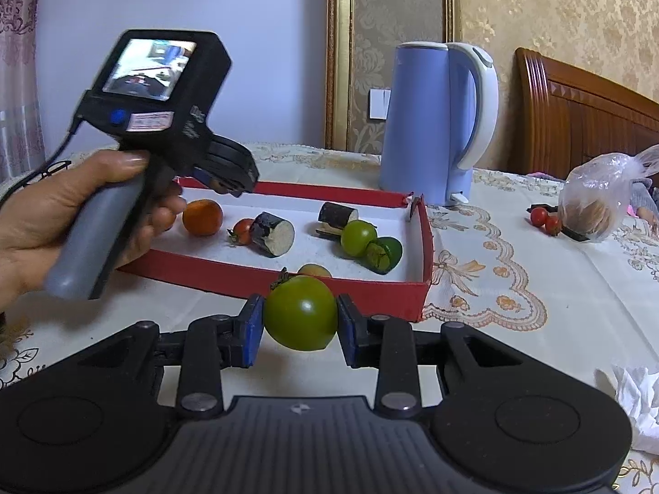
The real width of the green fruit at (357, 234) is roughly 0.03 m.
Measured from the camera, the tray at (211, 265) is 0.25 m away.
When the large green tomato at (299, 312) and the green fruit at (357, 234) are compared by distance to the camera, the closer is the large green tomato.
